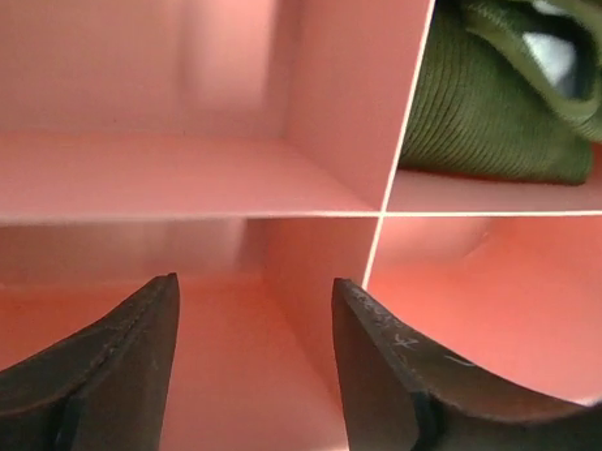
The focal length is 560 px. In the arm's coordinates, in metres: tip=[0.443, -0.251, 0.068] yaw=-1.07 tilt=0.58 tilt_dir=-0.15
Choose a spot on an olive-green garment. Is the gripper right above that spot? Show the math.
Olive-green garment: at (498, 128)
Where the gripper would land: (196, 211)
Gap right in the picture ≈ 0.088 m
Gap up in the picture ≈ 0.033 m
Picture right, in the arm's axes = (cos(yaw), sin(yaw)) = (cos(-1.07), sin(-1.07)) = (0.480, -0.877)
Picture up, in the arm's axes = (-sin(yaw), cos(yaw)) = (0.877, 0.480)
Move = gap right × picture right + gap up × picture up = 0.088 × (0.480, -0.877) + 0.033 × (0.877, 0.480) = (0.071, -0.061) m
Target = tip + move = (0.443, -0.251) + (0.071, -0.061) = (0.514, -0.312) m
Distance to move = √(0.071² + (-0.061)²) = 0.094 m
Lined up (within 0.02 m)? 0.094 ≥ 0.02, so no
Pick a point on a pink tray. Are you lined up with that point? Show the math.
Pink tray: at (68, 95)
Where the gripper would land: (196, 211)
Gap right in the picture ≈ -0.037 m
Gap up in the picture ≈ 0.044 m
Picture right, in the arm's axes = (cos(yaw), sin(yaw)) = (cos(-1.07), sin(-1.07)) = (0.480, -0.877)
Picture up, in the arm's axes = (-sin(yaw), cos(yaw)) = (0.877, 0.480)
Move = gap right × picture right + gap up × picture up = -0.037 × (0.480, -0.877) + 0.044 × (0.877, 0.480) = (0.021, 0.054) m
Target = tip + move = (0.443, -0.251) + (0.021, 0.054) = (0.464, -0.197) m
Distance to move = √(0.021² + 0.054²) = 0.058 m
Lined up (within 0.02 m)? 0.058 ≥ 0.02, so no
